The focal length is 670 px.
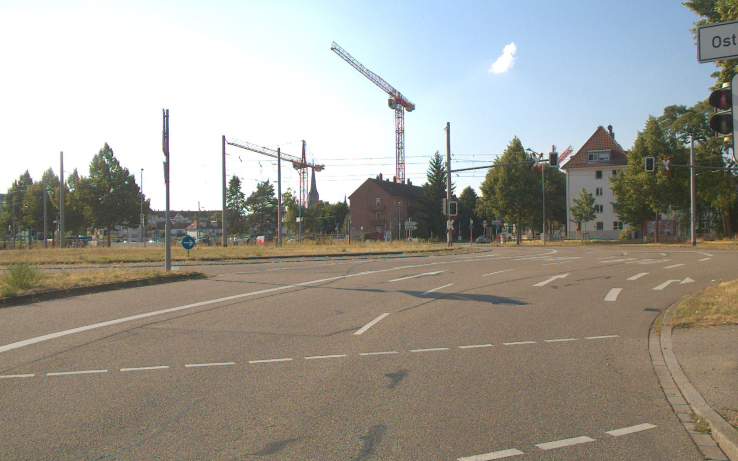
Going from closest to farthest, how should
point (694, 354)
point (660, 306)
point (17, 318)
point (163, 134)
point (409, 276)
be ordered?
point (694, 354), point (17, 318), point (660, 306), point (163, 134), point (409, 276)

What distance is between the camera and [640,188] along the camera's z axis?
6323 centimetres

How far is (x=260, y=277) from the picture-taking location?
21731 mm

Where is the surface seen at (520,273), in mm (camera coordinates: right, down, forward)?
(5055, 1360, 22276)

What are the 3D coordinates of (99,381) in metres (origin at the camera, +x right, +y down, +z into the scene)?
(-2.73, 1.46, 6.88)

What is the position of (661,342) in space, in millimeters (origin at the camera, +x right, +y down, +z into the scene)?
(4082, 1495, 9258)

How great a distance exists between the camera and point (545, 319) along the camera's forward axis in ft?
37.9

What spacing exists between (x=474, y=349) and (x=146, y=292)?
1067cm

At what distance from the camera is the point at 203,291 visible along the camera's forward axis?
17050 mm

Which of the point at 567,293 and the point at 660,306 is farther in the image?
the point at 567,293

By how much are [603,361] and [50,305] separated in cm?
1128

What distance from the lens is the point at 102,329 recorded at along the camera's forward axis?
34.9 ft

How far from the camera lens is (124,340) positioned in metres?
9.47

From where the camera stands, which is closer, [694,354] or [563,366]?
[563,366]

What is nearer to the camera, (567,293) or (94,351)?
(94,351)

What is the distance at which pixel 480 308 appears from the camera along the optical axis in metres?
13.2

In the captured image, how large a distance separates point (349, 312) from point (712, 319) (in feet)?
20.6

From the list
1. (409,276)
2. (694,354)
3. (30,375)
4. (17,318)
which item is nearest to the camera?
(30,375)

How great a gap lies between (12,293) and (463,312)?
940 cm

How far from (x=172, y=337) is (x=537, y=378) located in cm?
530

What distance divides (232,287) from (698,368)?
43.0ft

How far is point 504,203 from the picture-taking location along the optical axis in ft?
254

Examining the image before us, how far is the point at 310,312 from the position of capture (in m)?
12.7
